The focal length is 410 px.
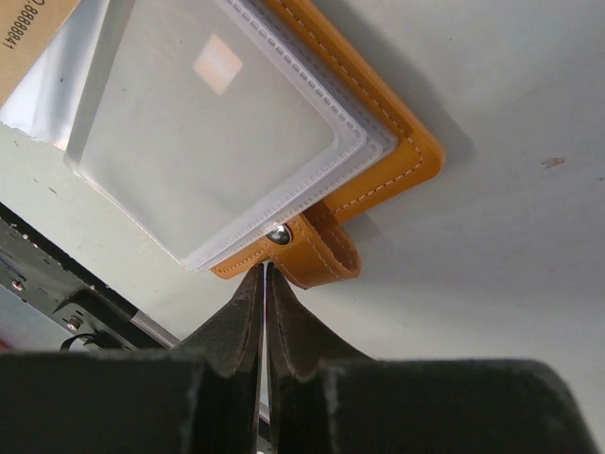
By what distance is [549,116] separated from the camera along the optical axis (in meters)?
0.079

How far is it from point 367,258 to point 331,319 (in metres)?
0.043

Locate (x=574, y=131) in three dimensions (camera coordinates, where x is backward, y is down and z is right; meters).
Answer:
(-0.080, -0.018, 0.050)

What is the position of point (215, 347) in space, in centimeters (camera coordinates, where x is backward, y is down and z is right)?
(-7.6, 2.3, -1.7)

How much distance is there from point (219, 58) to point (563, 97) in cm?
6.4

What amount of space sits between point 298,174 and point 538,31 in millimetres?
50

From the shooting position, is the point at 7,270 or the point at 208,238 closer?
the point at 208,238

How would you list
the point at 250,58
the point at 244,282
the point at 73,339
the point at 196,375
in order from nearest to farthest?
1. the point at 196,375
2. the point at 250,58
3. the point at 244,282
4. the point at 73,339

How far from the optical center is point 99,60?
3.56 inches

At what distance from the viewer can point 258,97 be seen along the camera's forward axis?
0.275ft

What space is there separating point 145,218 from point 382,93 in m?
0.088

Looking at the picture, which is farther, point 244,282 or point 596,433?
point 596,433

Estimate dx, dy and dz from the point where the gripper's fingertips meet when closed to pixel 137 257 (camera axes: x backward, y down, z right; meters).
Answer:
(-0.039, -0.002, -0.064)

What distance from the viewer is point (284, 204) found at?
10.1cm

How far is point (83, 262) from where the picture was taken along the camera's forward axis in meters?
0.219

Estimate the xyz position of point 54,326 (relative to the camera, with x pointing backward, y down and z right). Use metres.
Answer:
(-0.327, 0.085, -0.210)

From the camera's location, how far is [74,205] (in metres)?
0.175

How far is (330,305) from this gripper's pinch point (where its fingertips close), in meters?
0.028

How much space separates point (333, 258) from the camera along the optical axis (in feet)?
0.369

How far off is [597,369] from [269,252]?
0.336ft

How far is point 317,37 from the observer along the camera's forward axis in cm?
7.7

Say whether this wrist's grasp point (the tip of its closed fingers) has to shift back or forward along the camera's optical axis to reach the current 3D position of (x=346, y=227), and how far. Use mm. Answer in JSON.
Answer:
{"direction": "back", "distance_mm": 28}

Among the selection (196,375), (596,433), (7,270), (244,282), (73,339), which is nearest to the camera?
(196,375)

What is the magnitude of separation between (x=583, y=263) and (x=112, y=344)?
0.970 ft

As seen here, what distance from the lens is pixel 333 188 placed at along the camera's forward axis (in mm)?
93

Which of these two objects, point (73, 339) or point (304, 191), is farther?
point (73, 339)

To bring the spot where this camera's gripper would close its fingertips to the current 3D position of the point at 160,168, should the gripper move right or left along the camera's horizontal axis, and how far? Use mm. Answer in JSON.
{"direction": "left", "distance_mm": 25}
